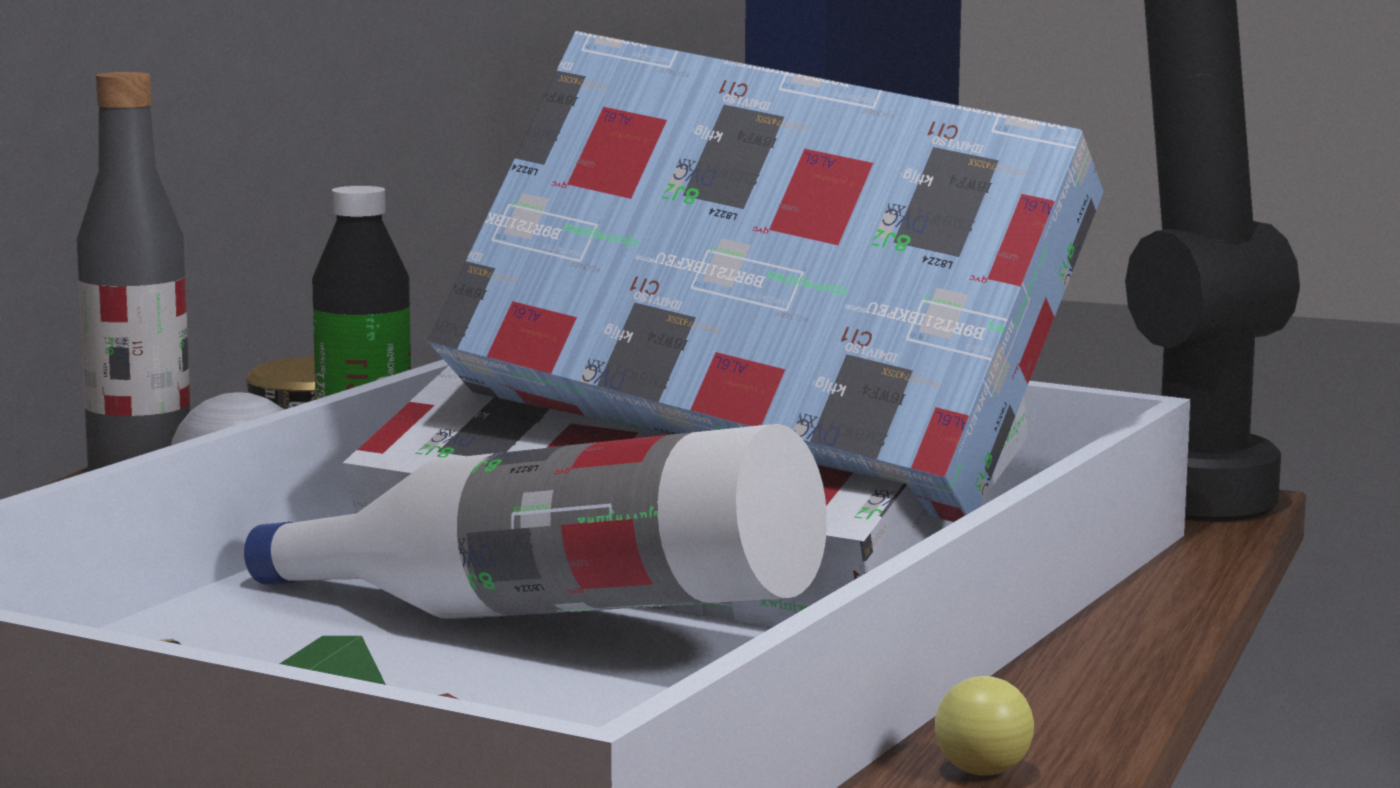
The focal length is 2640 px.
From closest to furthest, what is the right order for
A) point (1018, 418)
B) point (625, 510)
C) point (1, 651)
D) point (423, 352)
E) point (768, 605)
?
point (1, 651)
point (625, 510)
point (768, 605)
point (1018, 418)
point (423, 352)

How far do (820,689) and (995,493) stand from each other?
0.44m

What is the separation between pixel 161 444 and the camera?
1516mm

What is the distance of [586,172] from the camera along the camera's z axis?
1.34m

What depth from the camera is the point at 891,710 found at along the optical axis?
109.5 cm

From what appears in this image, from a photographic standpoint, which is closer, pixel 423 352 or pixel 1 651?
pixel 1 651

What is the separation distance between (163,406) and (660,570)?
18.55 inches

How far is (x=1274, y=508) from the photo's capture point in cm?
147.3

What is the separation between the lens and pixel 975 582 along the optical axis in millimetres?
1161

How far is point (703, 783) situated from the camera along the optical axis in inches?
37.46

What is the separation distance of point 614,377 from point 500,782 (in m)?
0.39

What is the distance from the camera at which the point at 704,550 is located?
3.711 feet

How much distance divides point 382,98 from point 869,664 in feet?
12.05

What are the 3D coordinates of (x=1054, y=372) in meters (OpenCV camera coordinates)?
(0.694, -0.042, 5.171)

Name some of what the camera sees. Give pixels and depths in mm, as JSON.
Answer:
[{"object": "box", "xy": [774, 263], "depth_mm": 1280}]

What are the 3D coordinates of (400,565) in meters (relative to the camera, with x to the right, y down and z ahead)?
(-0.138, 0.079, 1.219)

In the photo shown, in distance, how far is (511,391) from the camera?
1.34 meters

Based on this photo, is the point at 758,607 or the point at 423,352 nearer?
the point at 758,607
